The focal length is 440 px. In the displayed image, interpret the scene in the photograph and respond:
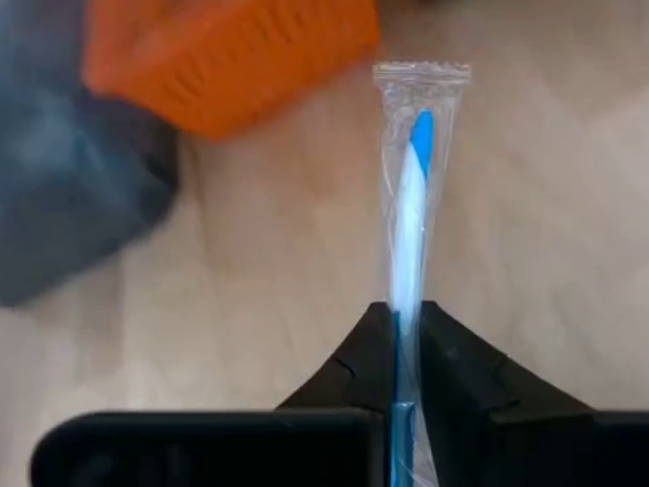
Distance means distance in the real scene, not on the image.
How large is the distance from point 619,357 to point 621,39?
10.6cm

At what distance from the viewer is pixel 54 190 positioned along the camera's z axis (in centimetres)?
16.4

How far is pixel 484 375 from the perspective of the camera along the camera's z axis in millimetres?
65

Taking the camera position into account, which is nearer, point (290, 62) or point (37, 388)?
point (290, 62)

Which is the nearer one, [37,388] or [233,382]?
[233,382]

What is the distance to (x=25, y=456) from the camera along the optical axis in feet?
0.600

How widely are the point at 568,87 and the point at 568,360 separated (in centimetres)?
9.0

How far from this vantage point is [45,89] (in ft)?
0.501

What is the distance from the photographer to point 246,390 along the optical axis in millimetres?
149

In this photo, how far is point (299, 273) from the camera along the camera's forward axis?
0.158 m

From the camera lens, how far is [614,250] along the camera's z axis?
0.113 metres

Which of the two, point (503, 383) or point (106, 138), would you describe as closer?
point (503, 383)

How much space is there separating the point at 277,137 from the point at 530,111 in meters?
0.103

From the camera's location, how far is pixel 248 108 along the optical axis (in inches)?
7.39

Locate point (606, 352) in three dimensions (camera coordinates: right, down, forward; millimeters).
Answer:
(72, 28, 105)

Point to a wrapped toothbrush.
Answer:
[411, 203]

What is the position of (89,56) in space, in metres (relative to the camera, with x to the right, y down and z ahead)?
(-0.087, -0.070, 0.168)

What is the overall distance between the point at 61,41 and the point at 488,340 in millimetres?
184
